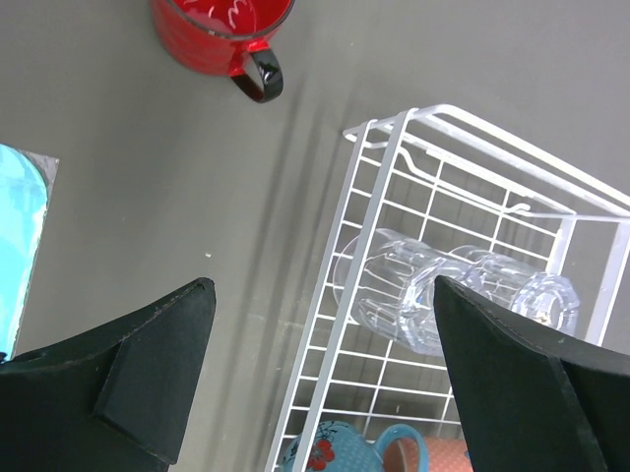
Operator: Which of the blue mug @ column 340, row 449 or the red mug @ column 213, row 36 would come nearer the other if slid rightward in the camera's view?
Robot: the red mug
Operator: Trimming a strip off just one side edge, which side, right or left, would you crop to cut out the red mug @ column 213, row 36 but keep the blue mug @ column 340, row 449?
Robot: left
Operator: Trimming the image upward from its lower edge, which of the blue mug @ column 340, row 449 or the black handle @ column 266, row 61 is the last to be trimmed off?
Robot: the black handle
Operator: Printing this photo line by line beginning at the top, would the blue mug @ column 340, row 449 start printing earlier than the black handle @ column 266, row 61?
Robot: no
